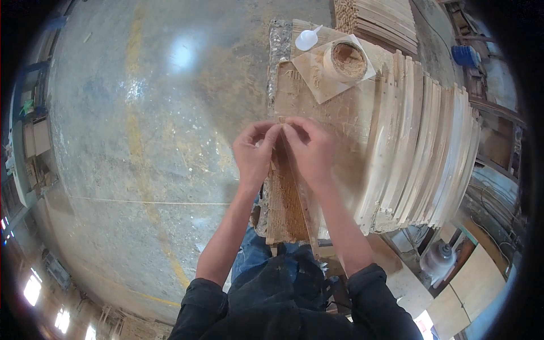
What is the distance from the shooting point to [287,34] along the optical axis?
0.27m

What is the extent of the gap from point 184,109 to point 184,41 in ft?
1.62

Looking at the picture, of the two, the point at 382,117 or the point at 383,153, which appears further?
the point at 383,153

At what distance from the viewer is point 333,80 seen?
0.31 metres

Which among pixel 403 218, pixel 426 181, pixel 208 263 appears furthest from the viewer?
pixel 403 218

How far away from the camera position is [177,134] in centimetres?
103.9

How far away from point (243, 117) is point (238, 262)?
2.682 ft

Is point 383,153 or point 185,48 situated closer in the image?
point 383,153

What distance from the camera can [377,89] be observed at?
0.31 metres

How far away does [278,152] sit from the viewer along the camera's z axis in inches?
14.86

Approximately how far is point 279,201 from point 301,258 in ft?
0.80

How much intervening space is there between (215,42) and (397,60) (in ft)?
3.34

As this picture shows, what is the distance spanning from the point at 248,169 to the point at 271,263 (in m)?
0.33

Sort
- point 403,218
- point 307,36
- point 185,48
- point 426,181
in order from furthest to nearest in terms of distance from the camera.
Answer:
point 185,48, point 403,218, point 426,181, point 307,36

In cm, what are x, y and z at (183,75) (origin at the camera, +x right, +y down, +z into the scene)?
(-52.9, -66.1, 87.8)

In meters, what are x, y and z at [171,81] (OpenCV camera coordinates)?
(-0.627, -0.639, 0.891)

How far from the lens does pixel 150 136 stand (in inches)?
40.65

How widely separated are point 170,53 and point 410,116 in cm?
131.1

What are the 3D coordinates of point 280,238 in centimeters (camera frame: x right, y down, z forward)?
(3.8, 16.6, 47.1)

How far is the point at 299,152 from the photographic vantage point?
1.015 ft

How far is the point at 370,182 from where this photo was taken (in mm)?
397

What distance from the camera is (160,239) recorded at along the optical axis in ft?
4.75

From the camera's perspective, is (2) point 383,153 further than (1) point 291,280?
No
